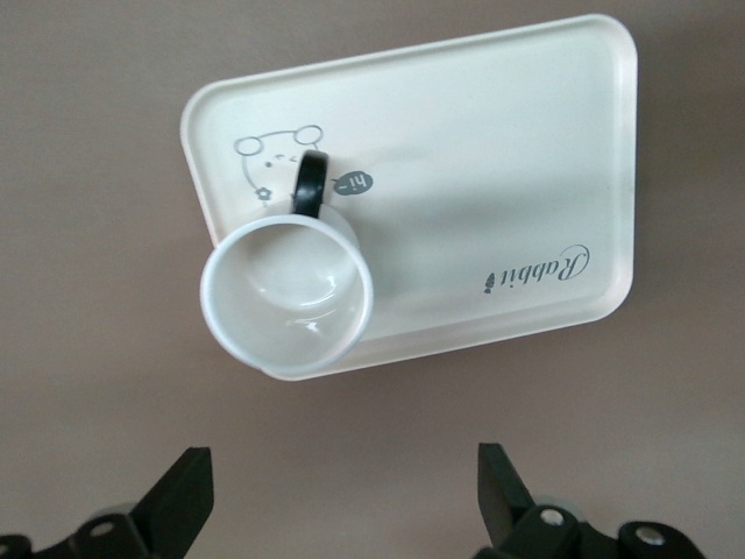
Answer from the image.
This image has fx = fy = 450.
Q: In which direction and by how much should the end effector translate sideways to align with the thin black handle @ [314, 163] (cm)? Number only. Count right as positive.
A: -2.4
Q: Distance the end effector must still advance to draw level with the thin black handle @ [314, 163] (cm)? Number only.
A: 9.7
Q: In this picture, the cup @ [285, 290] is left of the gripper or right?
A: left
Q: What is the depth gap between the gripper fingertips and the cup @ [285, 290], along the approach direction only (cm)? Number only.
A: 18.0
